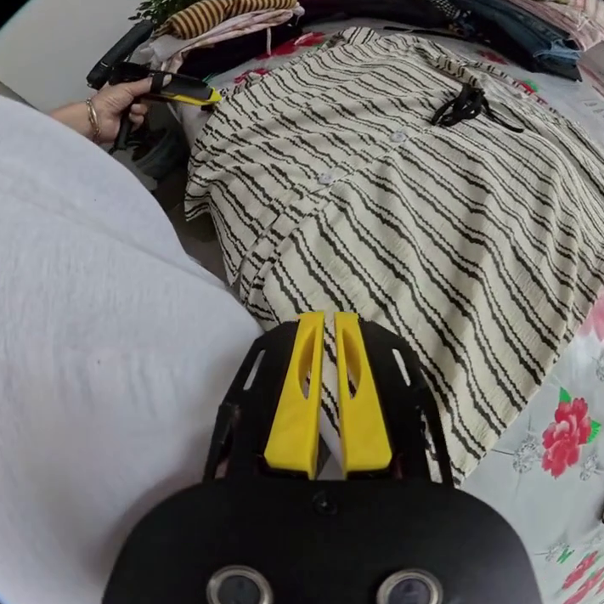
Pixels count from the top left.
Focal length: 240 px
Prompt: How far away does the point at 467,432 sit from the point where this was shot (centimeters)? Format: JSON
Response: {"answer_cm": 19.0}

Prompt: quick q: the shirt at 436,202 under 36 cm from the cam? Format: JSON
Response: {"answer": true}

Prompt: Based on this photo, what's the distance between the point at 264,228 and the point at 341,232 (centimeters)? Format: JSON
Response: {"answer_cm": 10.1}

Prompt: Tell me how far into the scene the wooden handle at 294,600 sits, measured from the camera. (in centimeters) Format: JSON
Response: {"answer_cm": null}

